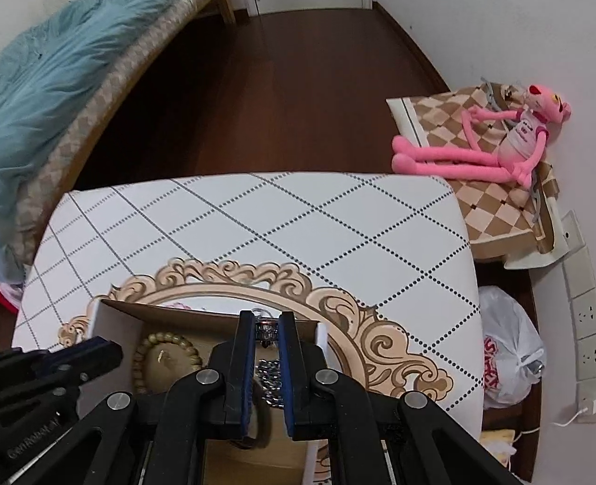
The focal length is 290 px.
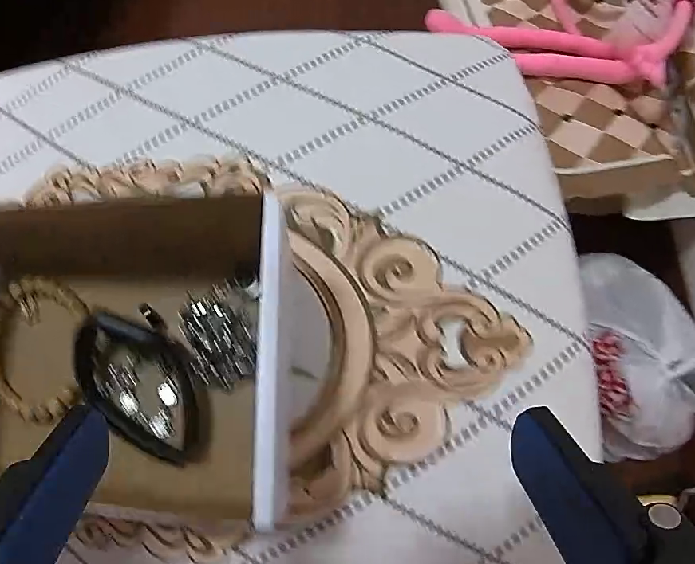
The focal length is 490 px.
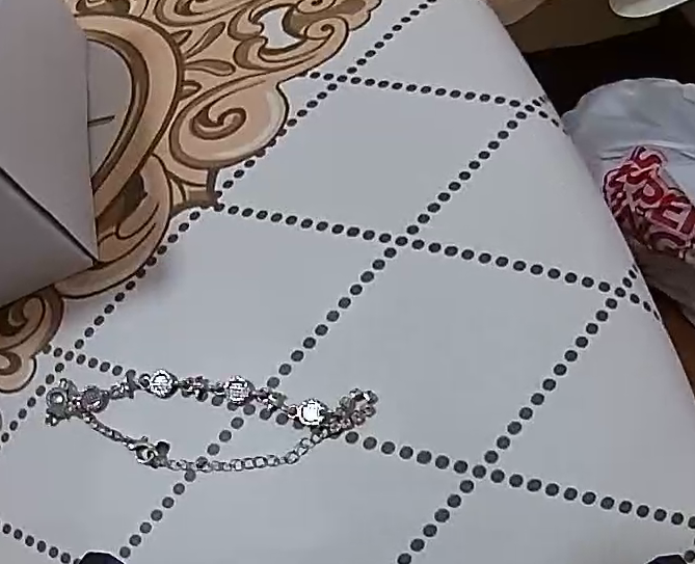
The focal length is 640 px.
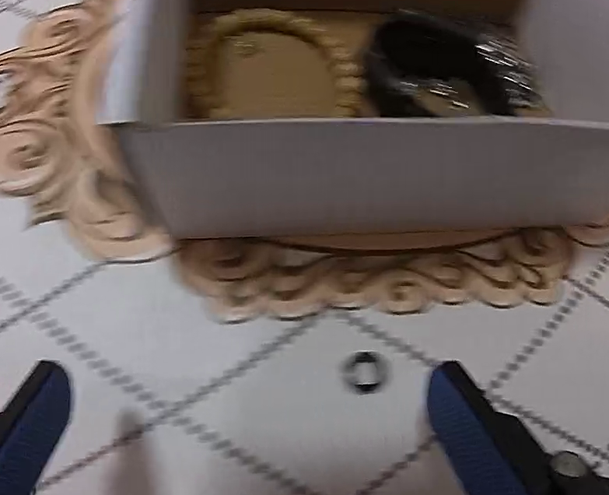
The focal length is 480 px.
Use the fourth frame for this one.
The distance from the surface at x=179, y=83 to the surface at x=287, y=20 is 6 centimeters.
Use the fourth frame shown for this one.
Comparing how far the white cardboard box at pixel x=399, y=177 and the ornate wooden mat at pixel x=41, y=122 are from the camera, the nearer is the white cardboard box.
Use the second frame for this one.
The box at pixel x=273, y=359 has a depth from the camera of 16 centimeters.
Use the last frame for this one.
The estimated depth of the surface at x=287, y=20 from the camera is 20 centimeters.
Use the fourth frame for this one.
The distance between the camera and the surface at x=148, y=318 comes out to 16 centimeters.
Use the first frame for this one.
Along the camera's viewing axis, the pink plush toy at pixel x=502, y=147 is 53 centimeters out.
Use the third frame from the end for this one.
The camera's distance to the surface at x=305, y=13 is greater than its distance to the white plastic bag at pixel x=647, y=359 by 44 centimeters.
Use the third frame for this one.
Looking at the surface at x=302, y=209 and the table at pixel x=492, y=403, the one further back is the surface at x=302, y=209.
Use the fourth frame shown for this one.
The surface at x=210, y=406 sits 15 centimeters from the camera.
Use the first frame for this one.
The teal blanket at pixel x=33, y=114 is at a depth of 35 centimeters.
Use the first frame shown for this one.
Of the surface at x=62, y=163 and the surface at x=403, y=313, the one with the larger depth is the surface at x=62, y=163.
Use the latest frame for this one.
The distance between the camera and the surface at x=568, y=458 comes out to 7 centimeters.
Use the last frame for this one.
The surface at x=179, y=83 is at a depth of 17 centimeters.
